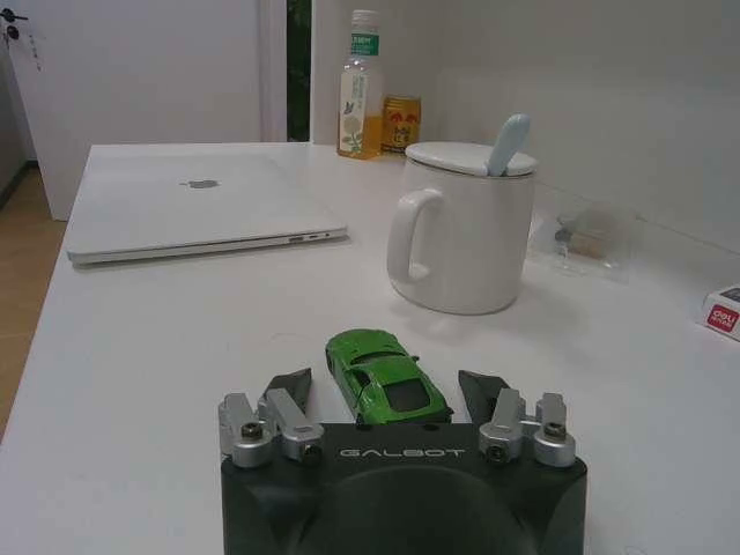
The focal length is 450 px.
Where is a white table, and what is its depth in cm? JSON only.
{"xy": [138, 348], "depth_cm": 23.8}
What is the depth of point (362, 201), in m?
0.500
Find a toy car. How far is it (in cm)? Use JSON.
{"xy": [385, 375], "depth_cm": 19.6}
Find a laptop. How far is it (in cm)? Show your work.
Pixel: (198, 209)
Endpoints: (74, 213), (307, 192)
Size in the image = √((307 - 74)² + (213 - 192)²) = 234 px
Actual size ≈ 21.1 cm
Depth = focal length · actual size / size in the image = 450 · 21.1 / 234 = 40.6 cm
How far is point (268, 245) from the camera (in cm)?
36.6
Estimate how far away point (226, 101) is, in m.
2.018
